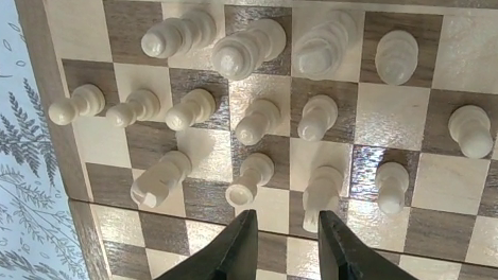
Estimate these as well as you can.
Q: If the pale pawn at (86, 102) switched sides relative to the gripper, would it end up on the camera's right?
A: Yes
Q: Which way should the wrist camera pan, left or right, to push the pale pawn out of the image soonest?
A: Right
